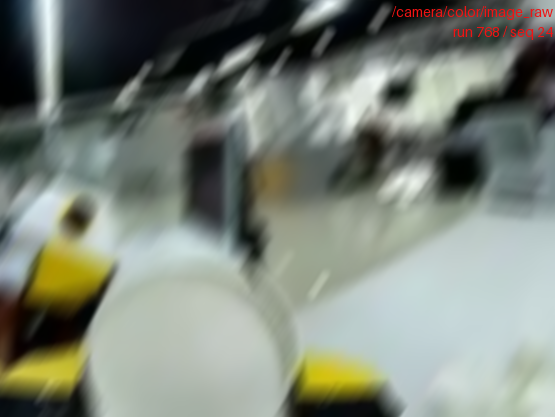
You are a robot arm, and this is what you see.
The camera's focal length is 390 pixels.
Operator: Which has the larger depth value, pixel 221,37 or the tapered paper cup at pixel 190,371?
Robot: Pixel 221,37
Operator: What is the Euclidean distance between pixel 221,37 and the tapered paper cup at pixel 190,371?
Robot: Approx. 25.1 inches
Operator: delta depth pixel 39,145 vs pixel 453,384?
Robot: Approx. 187.8 inches
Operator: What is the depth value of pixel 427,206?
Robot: Approx. 169.0 inches
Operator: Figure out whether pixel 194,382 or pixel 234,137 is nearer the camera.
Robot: Pixel 194,382
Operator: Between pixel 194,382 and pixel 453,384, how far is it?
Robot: Approx. 13.7 inches
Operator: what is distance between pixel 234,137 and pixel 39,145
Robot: Approx. 227.3 inches
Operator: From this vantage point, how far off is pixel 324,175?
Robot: Approx. 211.5 inches
